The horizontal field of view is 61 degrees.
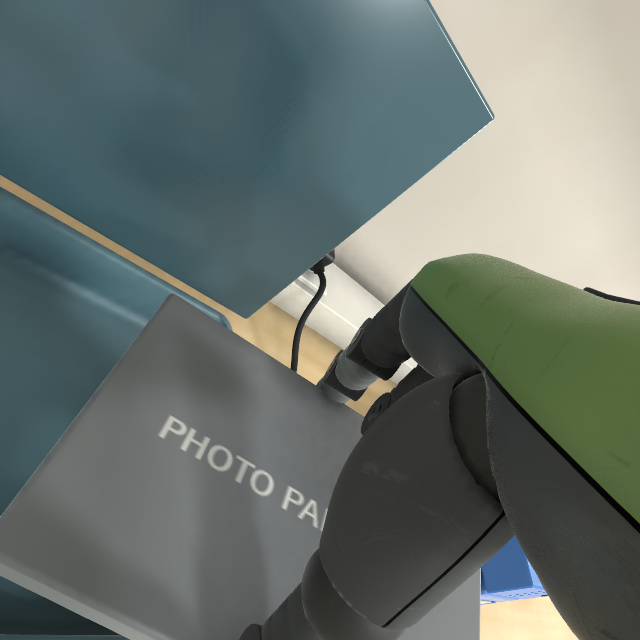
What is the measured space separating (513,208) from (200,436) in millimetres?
443

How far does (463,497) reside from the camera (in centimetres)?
8.4

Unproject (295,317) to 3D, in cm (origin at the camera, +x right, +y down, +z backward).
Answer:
(-2.3, -0.2, -51.7)

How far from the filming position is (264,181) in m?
0.223

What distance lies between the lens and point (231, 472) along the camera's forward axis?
0.549 ft

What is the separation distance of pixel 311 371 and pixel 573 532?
1.469 feet

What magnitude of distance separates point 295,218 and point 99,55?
0.321 ft

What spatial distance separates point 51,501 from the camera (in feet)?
0.444

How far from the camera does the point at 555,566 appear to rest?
6.7 cm

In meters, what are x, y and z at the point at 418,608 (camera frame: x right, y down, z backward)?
(0.017, 0.051, -0.096)

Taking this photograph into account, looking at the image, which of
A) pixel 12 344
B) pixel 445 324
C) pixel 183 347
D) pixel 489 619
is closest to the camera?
pixel 445 324

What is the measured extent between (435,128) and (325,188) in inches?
2.04

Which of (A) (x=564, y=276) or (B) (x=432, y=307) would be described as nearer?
(B) (x=432, y=307)

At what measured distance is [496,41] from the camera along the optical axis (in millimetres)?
382

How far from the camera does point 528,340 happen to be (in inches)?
3.18

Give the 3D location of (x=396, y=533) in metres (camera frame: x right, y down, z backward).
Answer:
(0.013, 0.035, -0.090)

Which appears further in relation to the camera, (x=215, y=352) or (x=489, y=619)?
(x=489, y=619)

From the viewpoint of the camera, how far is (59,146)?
19.0 cm

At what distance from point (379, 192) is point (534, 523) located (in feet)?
0.630

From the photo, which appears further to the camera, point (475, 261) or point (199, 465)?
point (199, 465)

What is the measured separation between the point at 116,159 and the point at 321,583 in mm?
163

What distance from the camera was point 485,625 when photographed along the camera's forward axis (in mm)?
602

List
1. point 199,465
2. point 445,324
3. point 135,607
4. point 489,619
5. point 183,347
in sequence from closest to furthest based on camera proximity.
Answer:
point 445,324 → point 135,607 → point 199,465 → point 183,347 → point 489,619
